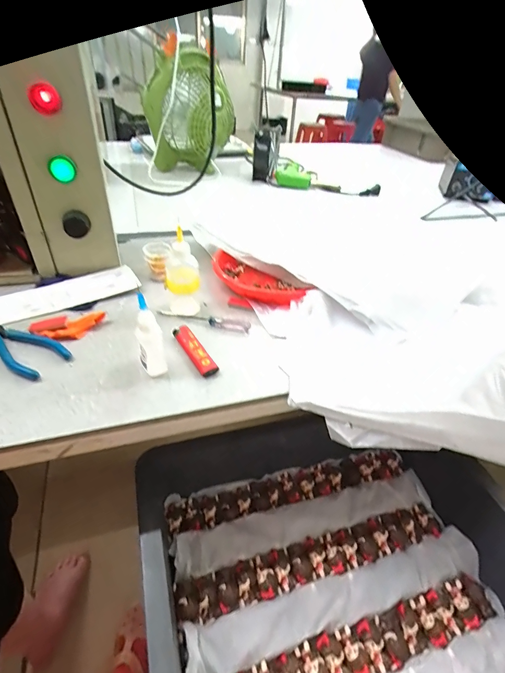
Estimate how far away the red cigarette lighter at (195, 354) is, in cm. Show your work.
Endpoints: (177, 327), (213, 375)
True span ≈ 6.3 cm
Span in pixels = √((213 − 177)² + (375 − 327)²) = 60 px
Focal length ≈ 350 px
Depth = focal length × true span ÷ span in pixels = 350 × 6.3 ÷ 60 = 36.8 cm
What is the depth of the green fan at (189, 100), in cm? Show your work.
Endpoints: (192, 43), (192, 168)
True span ≈ 30.7 cm
Span in pixels = 168 − 43 = 125 px
Depth = focal length × true span ÷ span in pixels = 350 × 30.7 ÷ 125 = 86.0 cm
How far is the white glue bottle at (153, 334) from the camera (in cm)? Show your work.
Endpoints: (139, 292), (157, 377)
True span ≈ 8.2 cm
Span in pixels = √((157 − 139)² + (377 − 292)²) = 87 px
Depth = focal length × true span ÷ span in pixels = 350 × 8.2 ÷ 87 = 33.0 cm
